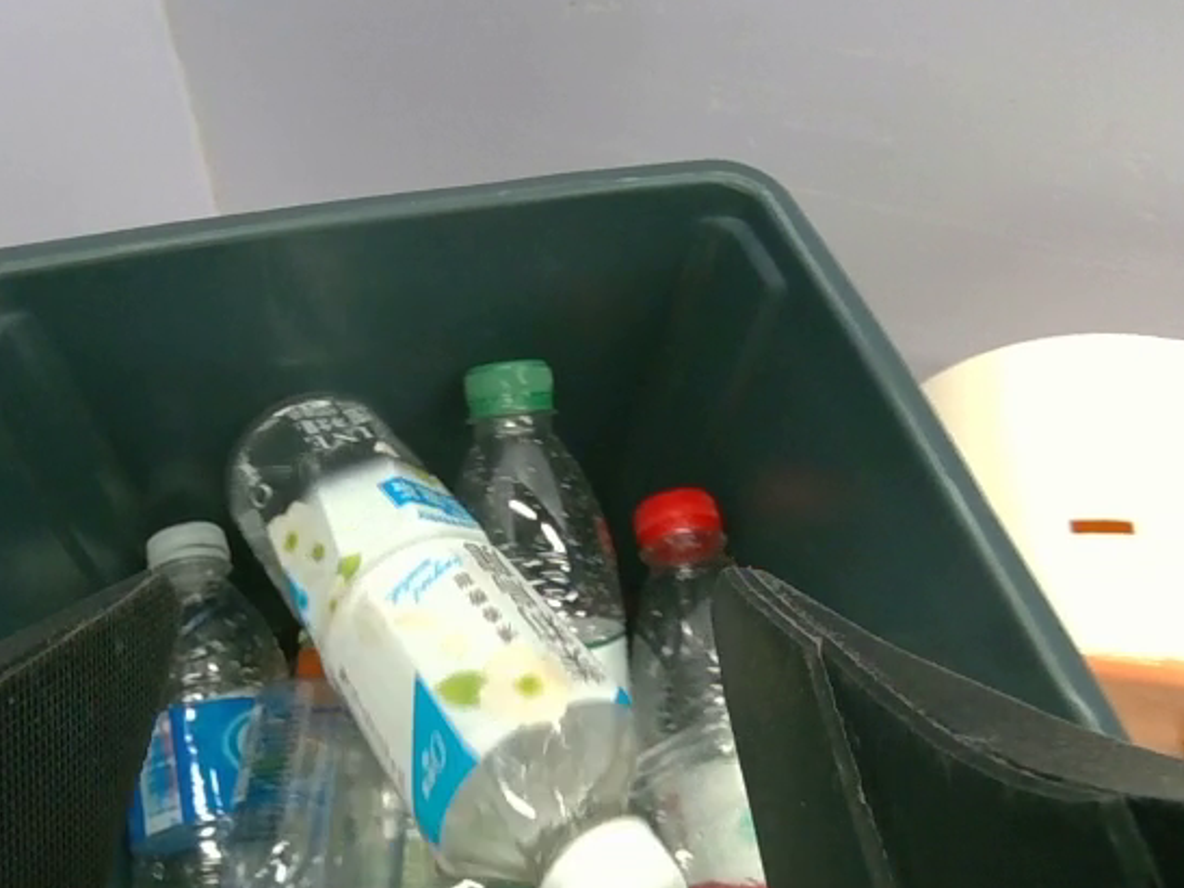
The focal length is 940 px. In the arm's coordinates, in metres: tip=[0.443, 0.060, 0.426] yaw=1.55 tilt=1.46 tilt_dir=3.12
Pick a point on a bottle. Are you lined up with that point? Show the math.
Bottle: pixel (490, 709)
Where the gripper would land, going straight down: (435, 754)
Gap right in the image ≈ 0.012 m
Gap up in the image ≈ 0.009 m
Image right, in the arm's axes = (cos(yaw), sin(yaw)) = (cos(1.55), sin(1.55)) = (0.021, 1.000)
Image up, in the arm's axes = (-sin(yaw), cos(yaw)) = (-1.000, 0.021)
Move = gap right * image right + gap up * image up = 0.012 * (0.021, 1.000) + 0.009 * (-1.000, 0.021) = (-0.009, 0.012) m
Goal = tip + move = (0.443, 0.060) + (-0.009, 0.012) = (0.434, 0.072) m
Distance to move = sqrt((-0.009)^2 + 0.012^2) = 0.015 m
Lined up (within 0.02 m)? 0.015 < 0.02, so yes
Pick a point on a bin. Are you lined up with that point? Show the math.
Bin: pixel (107, 347)
Where the gripper would land, going straight down: (435, 754)
Gap right in the image ≈ -0.110 m
Gap up in the image ≈ 0.135 m
Image right, in the arm's axes = (cos(yaw), sin(yaw)) = (cos(1.55), sin(1.55)) = (0.021, 1.000)
Image up, in the arm's axes = (-sin(yaw), cos(yaw)) = (-1.000, 0.021)
Move = gap right * image right + gap up * image up = -0.110 * (0.021, 1.000) + 0.135 * (-1.000, 0.021) = (-0.137, -0.107) m
Goal = tip + move = (0.443, 0.060) + (-0.137, -0.107) = (0.306, -0.047) m
Distance to move = sqrt((-0.137)^2 + (-0.107)^2) = 0.174 m
Lined up (within 0.02 m)? 0.174 >= 0.02, so no
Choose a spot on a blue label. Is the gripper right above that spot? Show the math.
Blue label: pixel (185, 798)
Where the gripper would land, going straight down: (435, 754)
Gap right in the image ≈ -0.082 m
Gap up in the image ≈ 0.015 m (as if seen from straight overhead; perspective puts the point's pixel below the landing spot)
Image right, in the arm's axes = (cos(yaw), sin(yaw)) = (cos(1.55), sin(1.55)) = (0.021, 1.000)
Image up, in the arm's axes = (-sin(yaw), cos(yaw)) = (-1.000, 0.021)
Move = gap right * image right + gap up * image up = -0.082 * (0.021, 1.000) + 0.015 * (-1.000, 0.021) = (-0.017, -0.082) m
Goal = tip + move = (0.443, 0.060) + (-0.017, -0.082) = (0.426, -0.022) m
Distance to move = sqrt((-0.017)^2 + (-0.082)^2) = 0.084 m
Lined up (within 0.02 m)? 0.084 >= 0.02, so no
